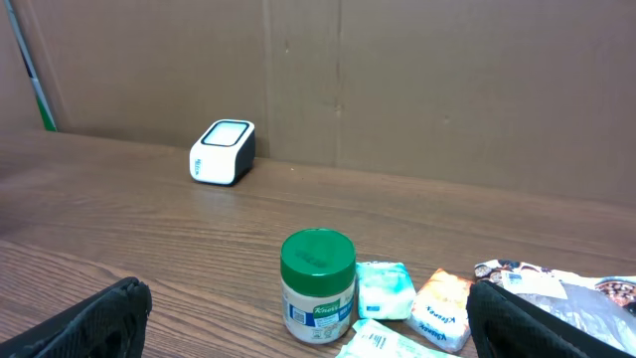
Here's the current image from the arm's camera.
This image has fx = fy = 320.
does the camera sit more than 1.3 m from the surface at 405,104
no
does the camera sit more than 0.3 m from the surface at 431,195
yes
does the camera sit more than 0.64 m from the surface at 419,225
no
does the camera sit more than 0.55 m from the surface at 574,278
no
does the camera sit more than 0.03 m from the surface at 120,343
yes
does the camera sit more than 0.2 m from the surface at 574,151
yes
